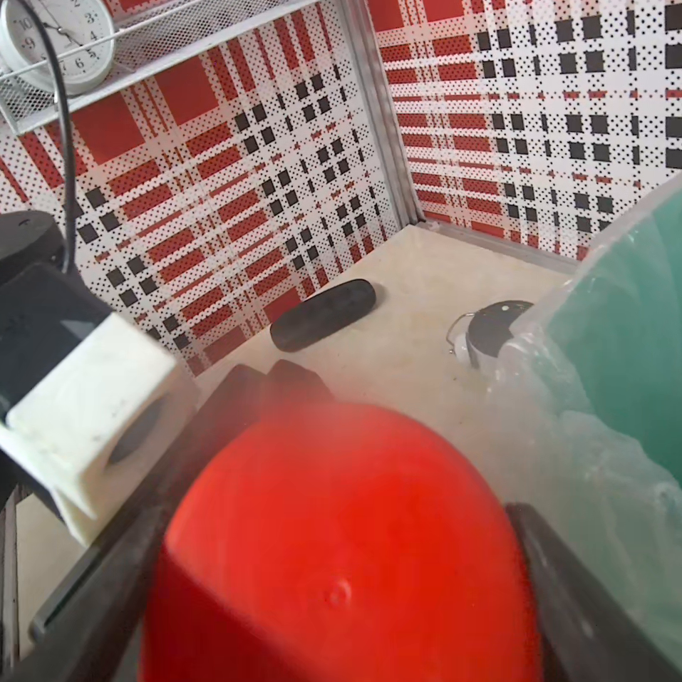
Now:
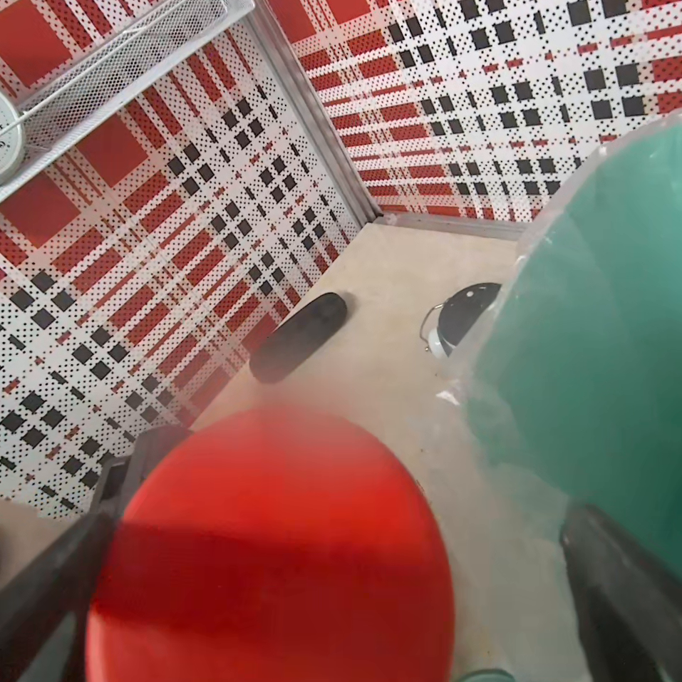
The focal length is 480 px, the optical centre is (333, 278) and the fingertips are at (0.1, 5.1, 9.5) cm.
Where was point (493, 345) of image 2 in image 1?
[563, 315]
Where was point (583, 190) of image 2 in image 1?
[669, 203]
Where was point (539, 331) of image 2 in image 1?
[605, 321]
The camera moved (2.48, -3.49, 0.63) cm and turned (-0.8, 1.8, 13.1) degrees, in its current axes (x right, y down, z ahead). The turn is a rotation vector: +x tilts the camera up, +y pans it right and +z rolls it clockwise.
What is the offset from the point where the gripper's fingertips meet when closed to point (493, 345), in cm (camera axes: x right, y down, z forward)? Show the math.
In image 1: (563, 315)
Lens distortion: small
Without the rotation = (563, 315) rotated by (0.8, -1.8, -13.1) degrees = (546, 257)
Disparity in y = 257 - 345 = -88 px
Pixels from centre = 257 - 278 = -21 px
Depth = (focal length * move down - pixels from centre * move ahead) / disparity = (480 * (-3.49) - (-21) * 0.63) / (-88) = (-1675.2 - (-13.23)) / (-88) = -1661.97 / (-88) = 18.9 cm
Right of the camera: about 6.3 cm
Down from the camera: about 2.5 cm
From the fingertips = (right, down, depth) - fingertips = (6.3, 2.5, 18.9) - (0.1, 5.1, 9.5) = (6.2, -2.6, 9.4) cm
Between the fingers? no
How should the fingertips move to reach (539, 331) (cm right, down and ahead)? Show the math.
In image 1: (605, 321)
Lens distortion: small
Without the rotation = (605, 321) rotated by (0.8, -1.8, -13.1) degrees = (587, 254)
Disparity in y = 254 - 331 = -77 px
Pixels from centre = 254 - 278 = -24 px
Depth = (focal length * move down - pixels from centre * move ahead) / disparity = (480 * (-3.49) - (-24) * 0.63) / (-77) = (-1675.2 - (-15.12)) / (-77) = -1660.08 / (-77) = 21.6 cm
Right of the camera: about 9.3 cm
Down from the camera: about 2.2 cm
From the fingertips = (right, down, depth) - fingertips = (9.3, 2.2, 21.6) - (0.1, 5.1, 9.5) = (9.2, -2.9, 12.1) cm
Between the fingers? no
